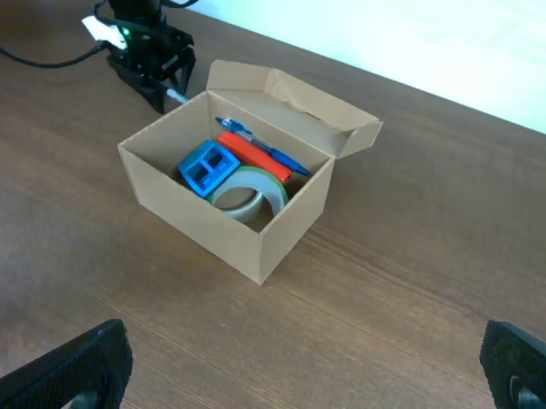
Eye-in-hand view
Input: Do I correct left or right to get aligned with the blue block at (211, 164)?
Output: The answer is left.
Input: Sideways move to line up with the white tape roll at (253, 177), please.
Output: That's 6.6 cm left.
Input: If we only count the gripper's forward direction, how far is the blue block at (211, 164) from the fingertips?
Output: Roughly 31.5 cm ahead of the tips.
Input: Tool tip moves 17 cm along its heading. Still short of the white tape roll at (253, 177) afterwards?
Output: yep
